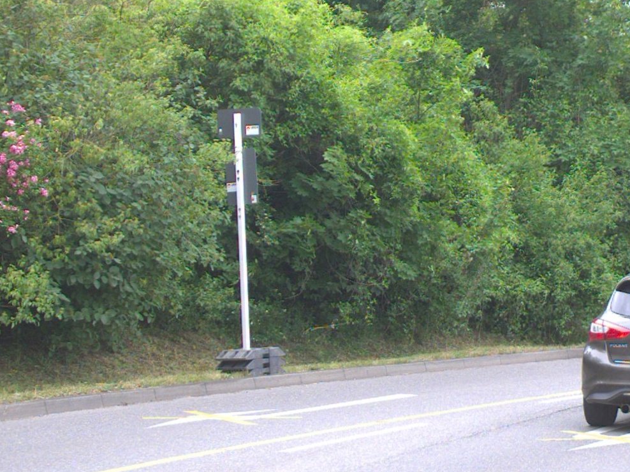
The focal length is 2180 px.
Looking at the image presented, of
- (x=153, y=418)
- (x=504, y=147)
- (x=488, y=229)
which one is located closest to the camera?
(x=153, y=418)

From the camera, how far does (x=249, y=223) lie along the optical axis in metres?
28.2

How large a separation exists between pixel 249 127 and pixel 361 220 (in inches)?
162

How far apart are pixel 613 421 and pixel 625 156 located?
53.1 ft

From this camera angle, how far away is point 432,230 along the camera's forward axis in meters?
29.2

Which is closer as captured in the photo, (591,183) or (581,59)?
(591,183)

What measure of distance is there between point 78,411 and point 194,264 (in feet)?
11.3

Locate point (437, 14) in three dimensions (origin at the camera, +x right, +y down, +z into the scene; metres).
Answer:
(2.00, -3.58, 35.57)

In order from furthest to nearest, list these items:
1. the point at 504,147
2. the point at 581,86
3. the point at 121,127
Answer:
the point at 581,86 > the point at 504,147 > the point at 121,127

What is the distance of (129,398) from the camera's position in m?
22.0

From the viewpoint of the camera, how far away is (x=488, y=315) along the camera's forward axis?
98.4 ft

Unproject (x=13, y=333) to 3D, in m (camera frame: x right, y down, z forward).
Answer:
(-3.06, 0.99, 22.32)

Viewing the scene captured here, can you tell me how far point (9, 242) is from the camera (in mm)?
24841

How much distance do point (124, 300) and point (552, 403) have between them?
16.3 feet

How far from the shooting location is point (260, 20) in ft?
89.5

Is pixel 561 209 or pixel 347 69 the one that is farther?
pixel 561 209

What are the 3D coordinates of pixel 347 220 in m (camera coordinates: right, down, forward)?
(0.44, -0.21, 29.08)

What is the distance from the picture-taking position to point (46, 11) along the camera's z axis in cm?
2467

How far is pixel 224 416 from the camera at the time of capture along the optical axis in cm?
2098

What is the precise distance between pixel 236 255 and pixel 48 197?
7.80 ft

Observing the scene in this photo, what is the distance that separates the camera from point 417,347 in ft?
102

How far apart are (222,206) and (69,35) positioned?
268 centimetres

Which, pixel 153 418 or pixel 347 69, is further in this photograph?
pixel 347 69
